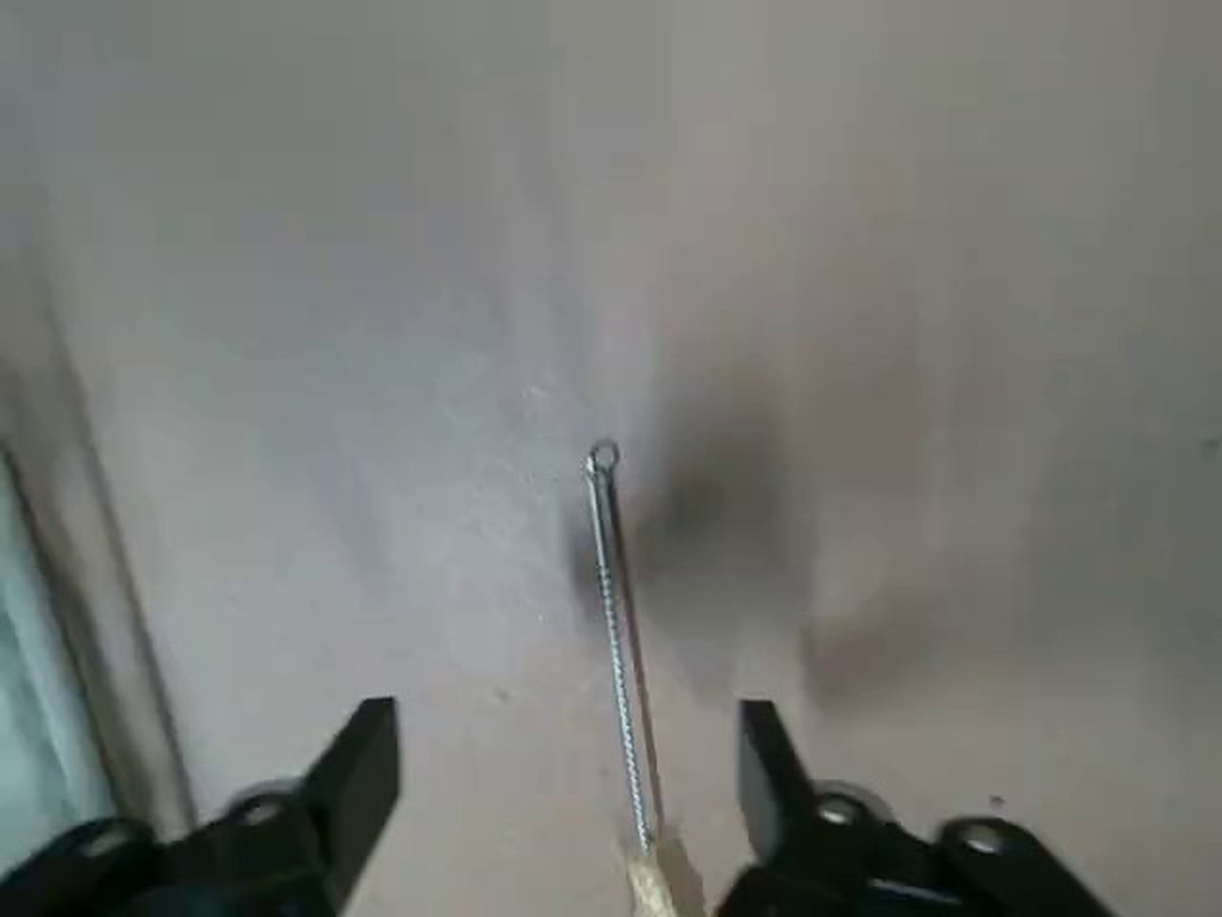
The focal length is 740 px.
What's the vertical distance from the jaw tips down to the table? 2.0 cm
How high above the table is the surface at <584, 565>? 0.0 cm
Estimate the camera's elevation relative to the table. 13.7 cm
